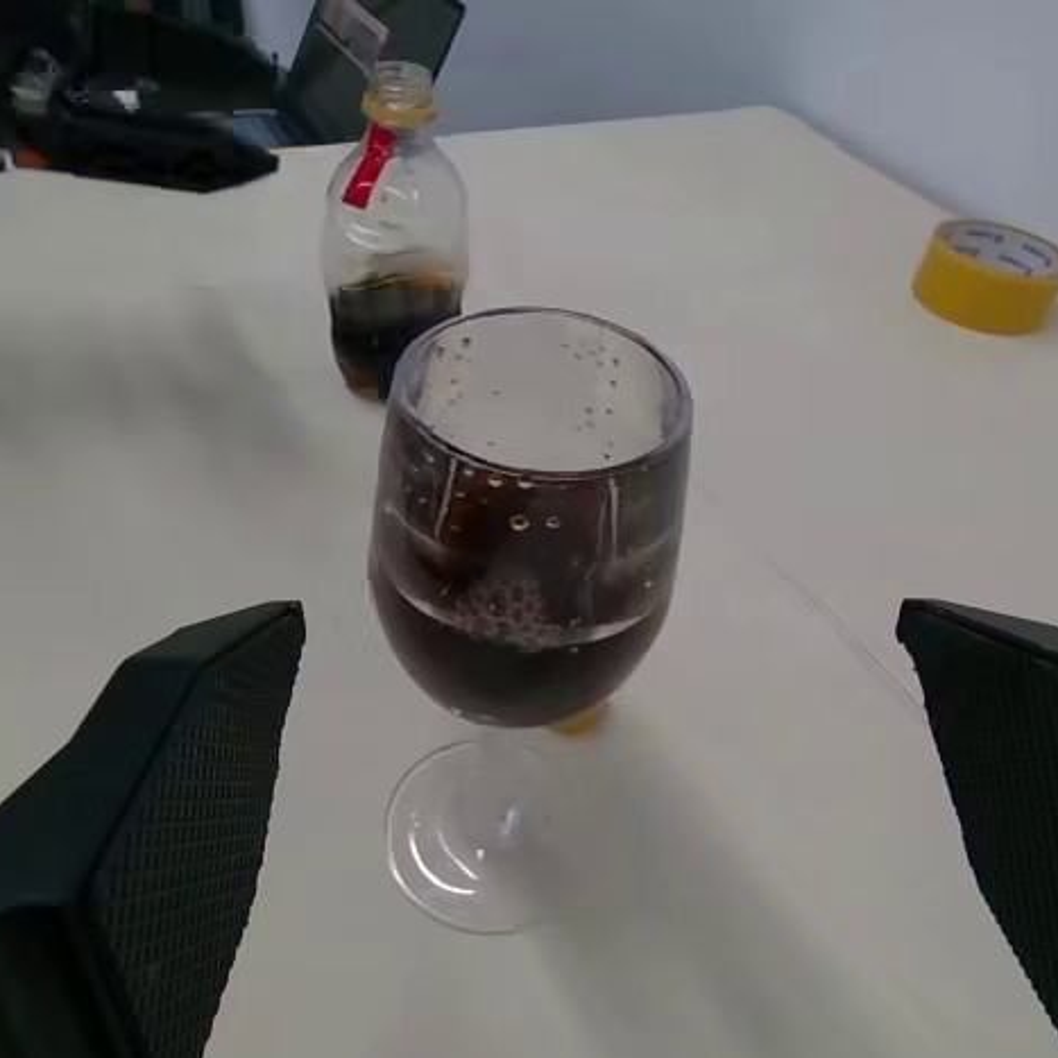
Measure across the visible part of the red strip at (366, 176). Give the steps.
Real span ~ 3.4 cm
Endpoints: (355, 204), (386, 127)
Span in the image = sqrt((386 - 355)**2 + (204 - 127)**2) = 83 px
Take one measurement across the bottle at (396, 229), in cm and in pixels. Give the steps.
Real span ~ 6.3 cm
Endpoints: (325, 229), (465, 229)
Span in the image = 465 - 325 = 140 px
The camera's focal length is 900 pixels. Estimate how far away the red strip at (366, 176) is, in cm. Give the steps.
Depth = focal length * real span / span in the image = 900 * 3.4 / 83 = 36.9 cm
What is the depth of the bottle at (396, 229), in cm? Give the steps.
Depth = focal length * real span / span in the image = 900 * 6.3 / 140 = 40.5 cm
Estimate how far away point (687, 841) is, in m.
0.294
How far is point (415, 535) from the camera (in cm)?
18.0
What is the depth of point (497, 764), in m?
0.308
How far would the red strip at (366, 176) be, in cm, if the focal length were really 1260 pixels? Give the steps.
Depth = focal length * real span / span in the image = 1260 * 3.4 / 83 = 51.6 cm
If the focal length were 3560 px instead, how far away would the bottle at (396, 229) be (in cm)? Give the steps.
Depth = focal length * real span / span in the image = 3560 * 6.3 / 140 = 160.2 cm
